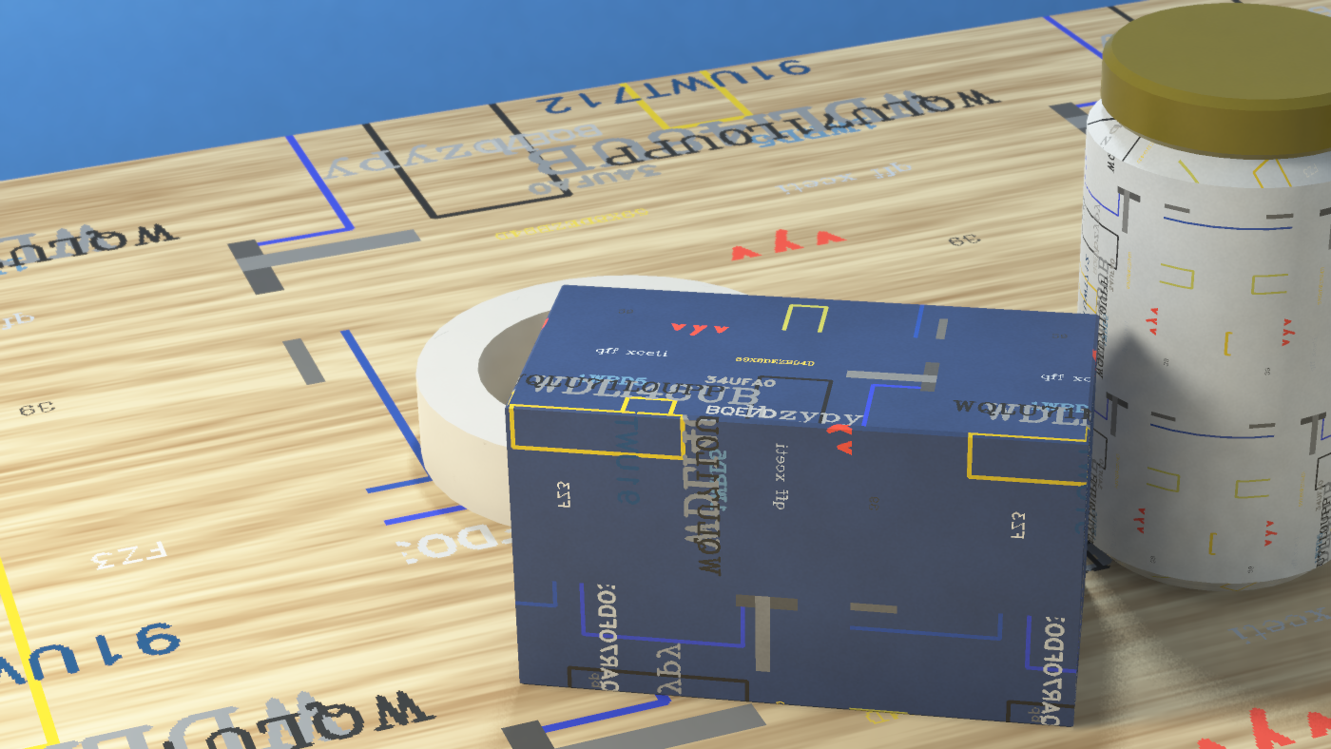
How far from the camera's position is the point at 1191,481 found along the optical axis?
70.1 cm

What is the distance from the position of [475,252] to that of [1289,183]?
1.047 feet

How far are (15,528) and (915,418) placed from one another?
0.848 feet

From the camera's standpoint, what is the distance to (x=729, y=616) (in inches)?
26.38

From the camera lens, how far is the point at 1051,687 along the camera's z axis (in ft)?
2.179

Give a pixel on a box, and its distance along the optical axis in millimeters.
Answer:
[804,502], 652 millimeters

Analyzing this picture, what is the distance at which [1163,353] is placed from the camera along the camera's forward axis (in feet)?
2.263

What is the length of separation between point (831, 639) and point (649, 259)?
25.6 centimetres

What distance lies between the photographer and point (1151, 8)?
1.089 meters

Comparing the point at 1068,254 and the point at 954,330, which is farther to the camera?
the point at 1068,254

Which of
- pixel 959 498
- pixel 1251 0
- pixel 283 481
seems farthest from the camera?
pixel 1251 0

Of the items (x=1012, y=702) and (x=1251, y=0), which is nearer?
(x=1012, y=702)

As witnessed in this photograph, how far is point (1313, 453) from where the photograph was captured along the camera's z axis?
27.56 inches

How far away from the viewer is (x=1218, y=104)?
65.9cm

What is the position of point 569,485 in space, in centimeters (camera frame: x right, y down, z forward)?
(-2.2, 2.5, 66.1)

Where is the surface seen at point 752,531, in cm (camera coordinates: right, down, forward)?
(2.0, 3.6, 65.8)

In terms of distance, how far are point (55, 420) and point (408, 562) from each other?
134 mm

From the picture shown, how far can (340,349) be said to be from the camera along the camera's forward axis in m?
0.850
